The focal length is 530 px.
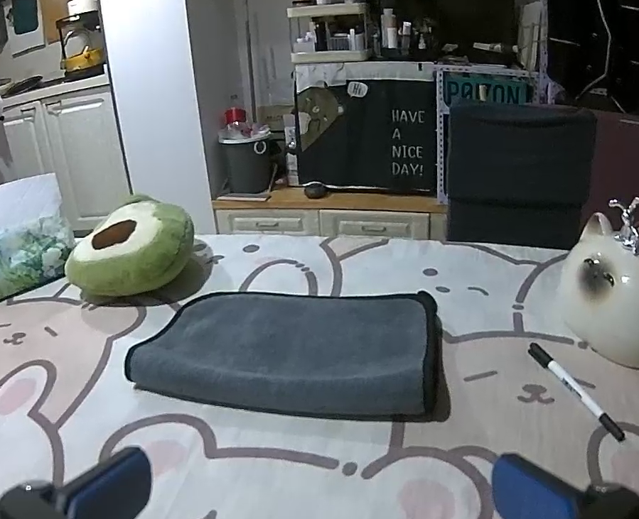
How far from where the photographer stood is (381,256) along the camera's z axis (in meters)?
0.725

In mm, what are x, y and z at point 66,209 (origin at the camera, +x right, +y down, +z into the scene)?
(-1388, -314, 2685)

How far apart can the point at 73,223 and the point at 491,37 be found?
7.719 feet

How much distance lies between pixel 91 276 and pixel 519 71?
185.7cm

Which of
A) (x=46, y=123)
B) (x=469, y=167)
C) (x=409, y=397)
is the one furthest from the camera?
(x=46, y=123)

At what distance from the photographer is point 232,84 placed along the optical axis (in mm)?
2529

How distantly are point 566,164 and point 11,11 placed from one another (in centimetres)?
321.5

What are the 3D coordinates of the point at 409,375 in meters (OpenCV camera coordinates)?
(0.077, 0.099, 0.441)

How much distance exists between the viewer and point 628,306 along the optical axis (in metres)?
0.459

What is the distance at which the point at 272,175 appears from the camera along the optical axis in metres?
2.501

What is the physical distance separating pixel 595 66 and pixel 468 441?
187.5 cm

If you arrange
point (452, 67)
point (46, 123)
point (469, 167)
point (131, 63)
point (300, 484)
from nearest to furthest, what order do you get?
point (300, 484), point (469, 167), point (452, 67), point (131, 63), point (46, 123)

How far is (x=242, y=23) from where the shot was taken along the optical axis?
2472 millimetres

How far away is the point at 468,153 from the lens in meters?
1.260

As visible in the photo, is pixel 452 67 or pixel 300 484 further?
pixel 452 67

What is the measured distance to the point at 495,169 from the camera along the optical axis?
1.266 meters

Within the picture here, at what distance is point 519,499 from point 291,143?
2.419 metres

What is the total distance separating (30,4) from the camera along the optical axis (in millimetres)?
2619

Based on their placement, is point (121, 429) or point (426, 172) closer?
point (121, 429)

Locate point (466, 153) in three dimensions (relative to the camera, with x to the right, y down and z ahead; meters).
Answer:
(0.360, -0.270, 1.261)

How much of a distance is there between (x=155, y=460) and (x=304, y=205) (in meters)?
1.999

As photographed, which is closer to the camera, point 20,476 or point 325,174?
point 20,476

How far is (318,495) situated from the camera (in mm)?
374
